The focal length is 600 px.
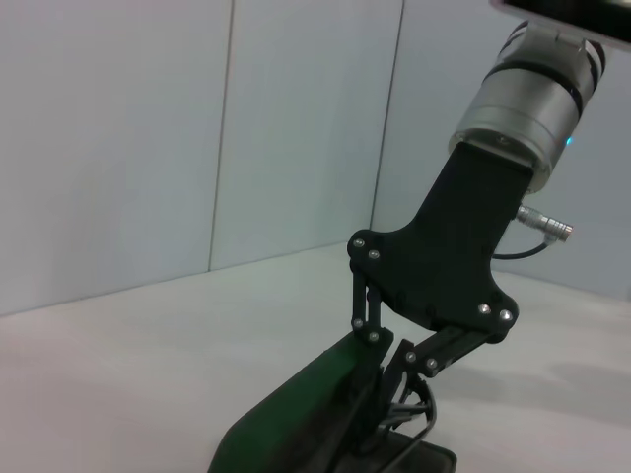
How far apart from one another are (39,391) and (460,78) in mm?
742

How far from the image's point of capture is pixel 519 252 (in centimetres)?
88.2

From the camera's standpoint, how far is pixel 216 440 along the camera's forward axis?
35.6 cm

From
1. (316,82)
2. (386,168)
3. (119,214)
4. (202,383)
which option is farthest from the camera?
(386,168)

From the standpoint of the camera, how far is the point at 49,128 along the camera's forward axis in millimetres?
482

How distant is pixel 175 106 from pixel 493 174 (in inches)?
14.19

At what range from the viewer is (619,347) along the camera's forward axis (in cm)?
61.8

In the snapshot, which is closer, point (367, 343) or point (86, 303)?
point (367, 343)

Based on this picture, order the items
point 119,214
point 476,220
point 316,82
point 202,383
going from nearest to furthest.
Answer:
1. point 476,220
2. point 202,383
3. point 119,214
4. point 316,82

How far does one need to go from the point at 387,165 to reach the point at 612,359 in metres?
0.496

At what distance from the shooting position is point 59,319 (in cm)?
49.8

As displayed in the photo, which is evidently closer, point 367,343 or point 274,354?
point 367,343

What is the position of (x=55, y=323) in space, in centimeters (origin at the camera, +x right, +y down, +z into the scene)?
(-20.5, 6.8, 49.1)

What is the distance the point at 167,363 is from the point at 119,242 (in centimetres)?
16.5

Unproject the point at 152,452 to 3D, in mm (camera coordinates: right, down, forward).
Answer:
(-87, 119, 336)

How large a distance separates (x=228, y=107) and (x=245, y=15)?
3.90 inches

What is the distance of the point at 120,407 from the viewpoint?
380 millimetres

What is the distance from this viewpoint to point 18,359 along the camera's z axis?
1.392 feet

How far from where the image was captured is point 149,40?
0.545m

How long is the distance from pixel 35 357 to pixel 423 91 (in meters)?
0.708

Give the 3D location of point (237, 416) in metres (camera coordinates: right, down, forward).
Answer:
(-0.046, 0.113, 0.386)

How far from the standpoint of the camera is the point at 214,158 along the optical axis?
650 millimetres

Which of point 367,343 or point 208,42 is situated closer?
point 367,343
